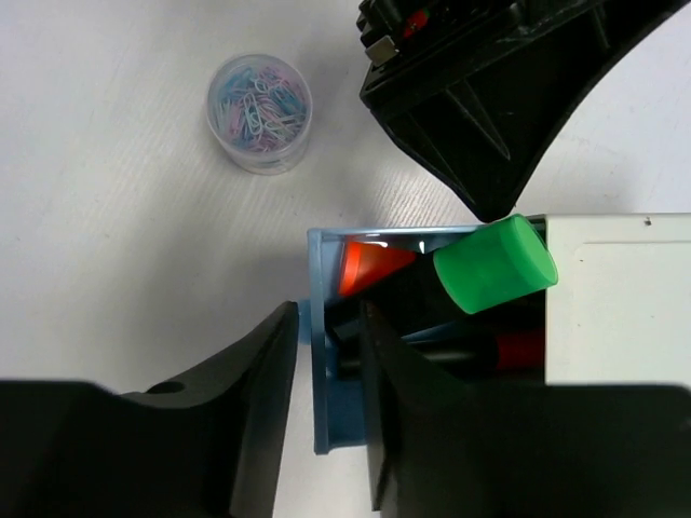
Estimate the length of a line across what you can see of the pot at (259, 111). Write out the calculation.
Real size ≈ 5.9 cm
Edges: (206, 114), (312, 114)
Size in the image = 312 − 206 = 106 px
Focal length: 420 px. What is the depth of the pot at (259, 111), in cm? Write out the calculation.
Distance from the camera = focal length × real size / size in the image = 420 × 5.9 / 106 = 23.4 cm
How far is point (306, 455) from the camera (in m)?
0.29
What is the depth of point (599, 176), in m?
0.31
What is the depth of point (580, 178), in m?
0.31
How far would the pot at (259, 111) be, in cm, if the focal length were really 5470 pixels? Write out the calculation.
Distance from the camera = focal length × real size / size in the image = 5470 × 5.9 / 106 = 304.5 cm
